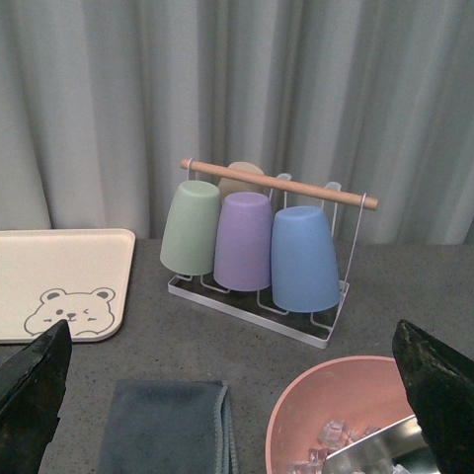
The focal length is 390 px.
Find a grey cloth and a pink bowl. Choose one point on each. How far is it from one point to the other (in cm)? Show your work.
Grey cloth: pixel (168, 425), depth ≈ 38.1 cm
Pink bowl: pixel (341, 415), depth ≈ 34.6 cm
Gap in the image plane ≈ 15.7 cm
Depth gap = 38.1 − 34.6 = 3.5 cm
Straight-line distance = √(gap in the image plane² + depth gap²) = √(15.7² + 3.5²) = 16.1 cm
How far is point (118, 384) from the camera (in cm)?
42.5
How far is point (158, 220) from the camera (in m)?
0.73
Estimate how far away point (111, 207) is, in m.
0.69
